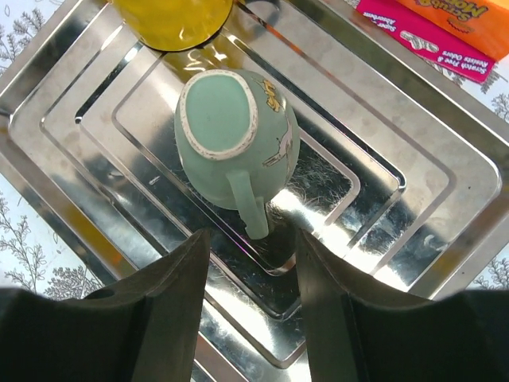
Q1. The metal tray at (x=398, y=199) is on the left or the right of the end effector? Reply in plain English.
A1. Horizontally, the metal tray at (x=398, y=199) is offset from the gripper to the right.

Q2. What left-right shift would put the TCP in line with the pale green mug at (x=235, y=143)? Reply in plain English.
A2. The horizontal offset in the image from the tool tip to the pale green mug at (x=235, y=143) is 0.009 m left.

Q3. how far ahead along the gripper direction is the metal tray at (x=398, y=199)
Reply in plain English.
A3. Along the gripper's pointing direction, the metal tray at (x=398, y=199) lies ahead of the fingertips by 0.051 m.

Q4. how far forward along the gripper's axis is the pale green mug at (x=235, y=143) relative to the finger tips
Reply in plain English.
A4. Measured along the approach axis, the fingertips are short of the pale green mug at (x=235, y=143) by 0.043 m.

